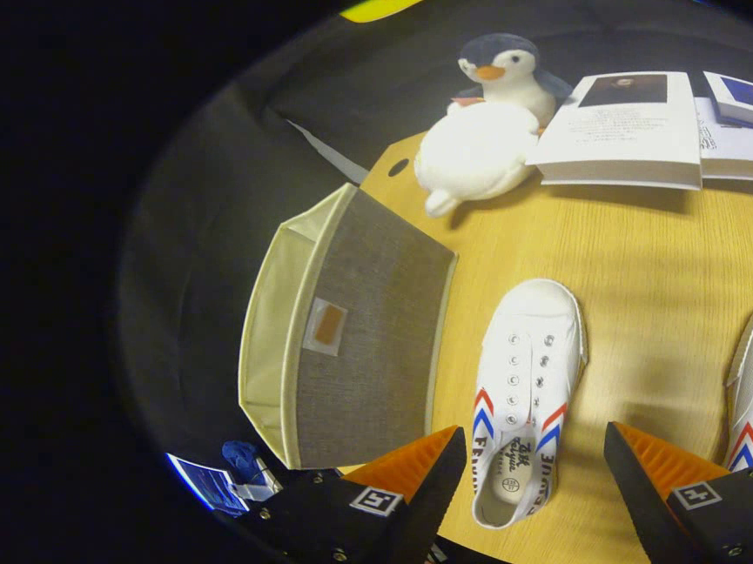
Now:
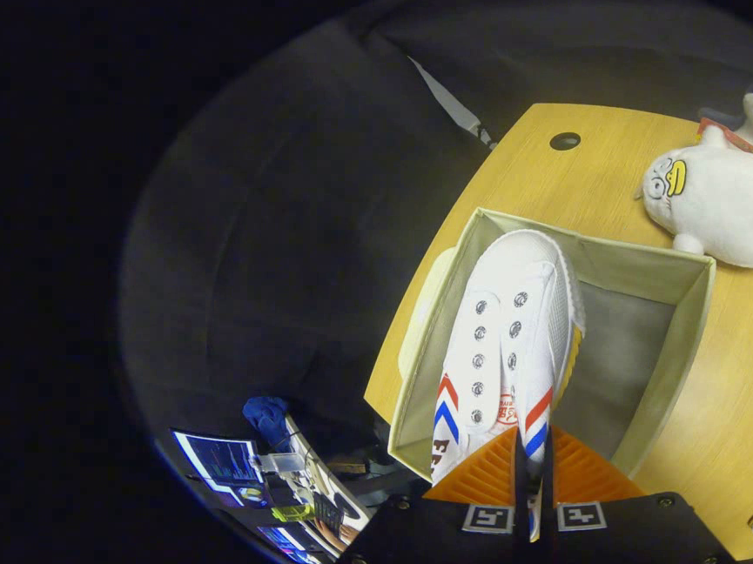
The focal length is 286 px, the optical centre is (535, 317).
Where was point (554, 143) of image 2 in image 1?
[391, 171]
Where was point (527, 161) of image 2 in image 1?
[373, 191]
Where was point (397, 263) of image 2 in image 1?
hidden
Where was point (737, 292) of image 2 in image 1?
[512, 221]
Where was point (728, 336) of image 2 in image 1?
[506, 263]
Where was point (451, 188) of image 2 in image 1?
hidden
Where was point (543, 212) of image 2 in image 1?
hidden
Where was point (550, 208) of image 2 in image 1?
hidden
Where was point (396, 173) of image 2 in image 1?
hidden
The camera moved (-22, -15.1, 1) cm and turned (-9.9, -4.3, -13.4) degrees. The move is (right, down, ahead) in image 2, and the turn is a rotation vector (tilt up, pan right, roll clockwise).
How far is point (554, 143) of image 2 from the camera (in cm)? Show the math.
Match in image 1: (391, 171)
Lens distortion: too large to triangulate
Depth ≈ 44.2 cm
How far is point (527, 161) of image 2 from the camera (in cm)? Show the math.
Match in image 1: (373, 191)
Lens distortion: too large to triangulate
Depth ≈ 45.3 cm
